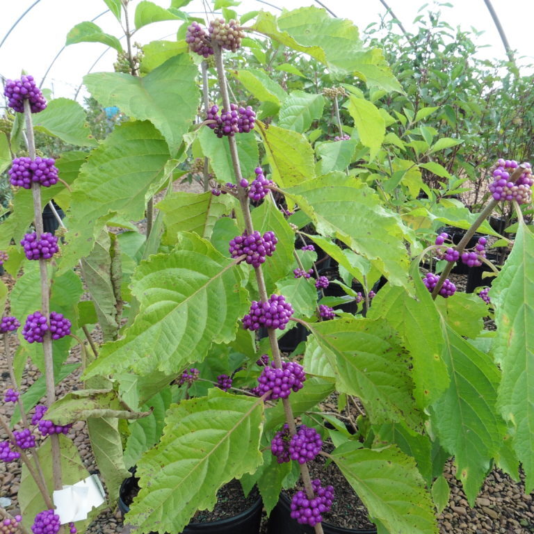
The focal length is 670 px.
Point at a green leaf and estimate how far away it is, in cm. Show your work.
Pixel: (468, 412)
Opposite edges: (463, 338), (473, 503)
Size in the image = sqrt((473 - 463)^2 + (503 - 338)^2) = 165 px
True size: about 11.7 cm
Depth = focal length * true size / size in the image = 670 * 11.7 / 165 = 47.5 cm
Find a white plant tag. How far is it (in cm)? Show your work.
Pixel: (78, 499)
Opposite edges: (55, 513), (101, 484)
Size in the image = sqrt((101 - 55)^2 + (513 - 484)^2) = 54 px
True size: about 4.2 cm
Depth = focal length * true size / size in the image = 670 * 4.2 / 54 = 52.1 cm
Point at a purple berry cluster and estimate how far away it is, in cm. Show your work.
Pixel: (268, 313)
Opposite edges: (243, 322), (292, 306)
Size in the image = sqrt((292 - 243)^2 + (322 - 306)^2) = 52 px
True size: about 3.7 cm
Depth = focal length * true size / size in the image = 670 * 3.7 / 52 = 47.7 cm
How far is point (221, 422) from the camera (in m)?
0.468
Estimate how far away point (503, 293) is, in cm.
41.6
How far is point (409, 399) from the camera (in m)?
0.459
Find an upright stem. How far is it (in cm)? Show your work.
Pixel: (44, 307)
Opposite edges: (27, 99), (58, 488)
Size in the image = sqrt((58 - 27)^2 + (488 - 99)^2) = 390 px
True size: about 30.7 cm
Depth = focal length * true size / size in the image = 670 * 30.7 / 390 = 52.7 cm
